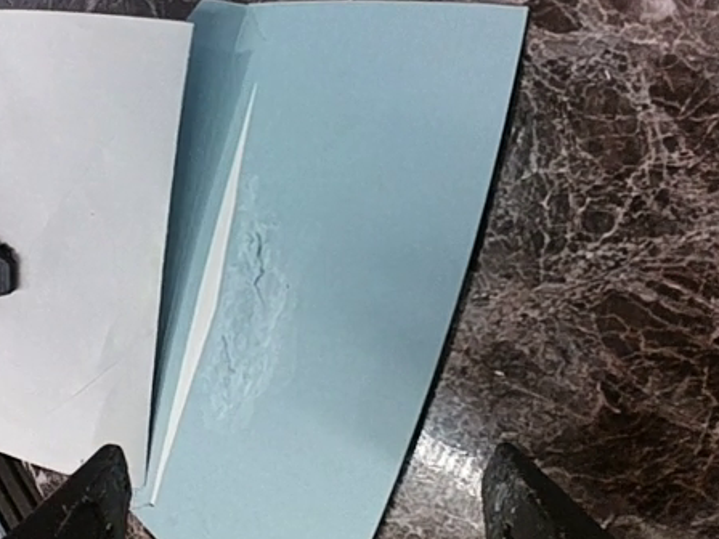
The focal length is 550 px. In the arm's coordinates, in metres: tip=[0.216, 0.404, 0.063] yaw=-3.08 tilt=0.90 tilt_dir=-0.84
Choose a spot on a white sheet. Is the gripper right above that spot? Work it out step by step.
White sheet: pixel (74, 98)
Going straight down, the gripper lands at: (429, 427)
Offset right in the image ≈ -0.109 m
Offset up in the image ≈ 0.105 m
Image right, in the arm's axes = (cos(yaw), sin(yaw)) = (cos(-3.08), sin(-3.08)) = (-0.998, -0.062)
Image up, in the arm's axes = (-sin(yaw), cos(yaw)) = (0.062, -0.998)
Move = offset right × image right + offset up × image up = -0.109 × (-0.998, -0.062) + 0.105 × (0.062, -0.998) = (0.115, -0.098) m
New position = tip + move = (0.216, 0.404) + (0.115, -0.098) = (0.331, 0.306) m
Distance to move = √(0.115² + (-0.098)²) = 0.151 m
Lined up (within 0.02 m)? 0.151 ≥ 0.02, so no
